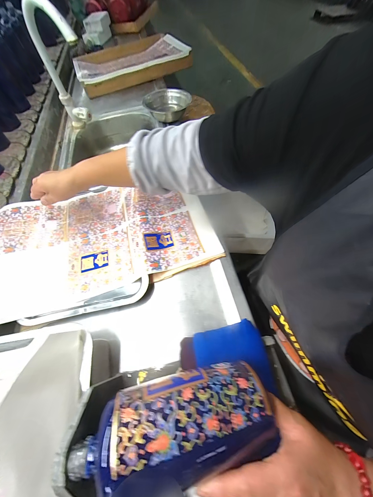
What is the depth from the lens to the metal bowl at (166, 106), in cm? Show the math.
Edge pixels: (142, 102), (191, 102)
Actual size across the line of sight ≈ 17.2 cm
Size in pixels = 191 - 142 = 49 px
Focal length ≈ 180 px
Distance from the camera = focal length * actual size / size in pixels = 180 * 17.2 / 49 = 63.2 cm
